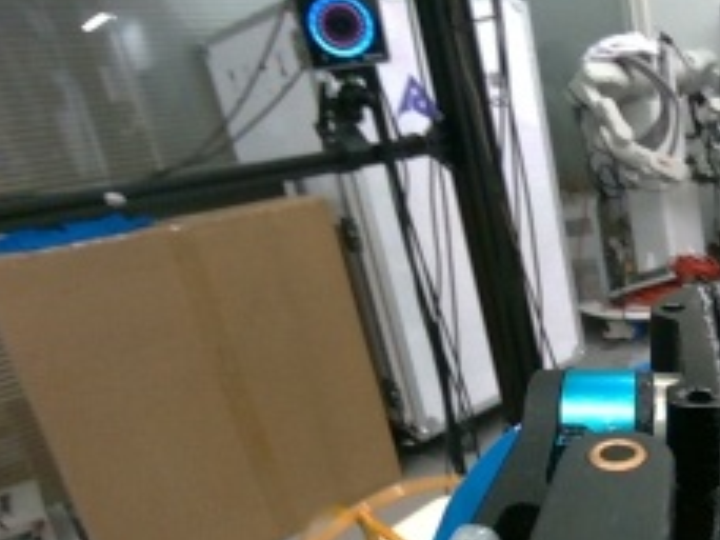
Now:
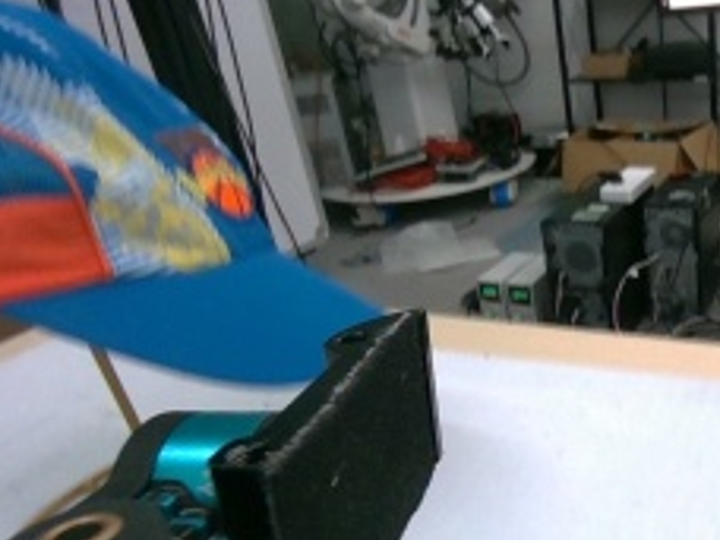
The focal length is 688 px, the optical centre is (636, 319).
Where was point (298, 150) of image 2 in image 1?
[564, 272]
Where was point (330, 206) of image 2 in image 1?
[585, 320]
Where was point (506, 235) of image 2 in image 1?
out of view
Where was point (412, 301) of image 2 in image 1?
hidden
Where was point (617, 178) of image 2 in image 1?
out of view
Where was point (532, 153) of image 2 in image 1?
out of view
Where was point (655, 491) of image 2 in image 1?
out of view
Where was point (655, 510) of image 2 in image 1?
out of view
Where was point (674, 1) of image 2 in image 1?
out of view
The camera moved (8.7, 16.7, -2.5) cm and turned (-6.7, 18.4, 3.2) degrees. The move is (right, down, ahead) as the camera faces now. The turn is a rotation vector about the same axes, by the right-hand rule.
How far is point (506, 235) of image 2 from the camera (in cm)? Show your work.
Same point in image 1: out of view, so can't triangulate
Depth ≈ 272.5 cm
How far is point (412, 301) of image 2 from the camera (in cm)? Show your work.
Same point in image 1: hidden, so can't triangulate
Depth ≈ 221.0 cm
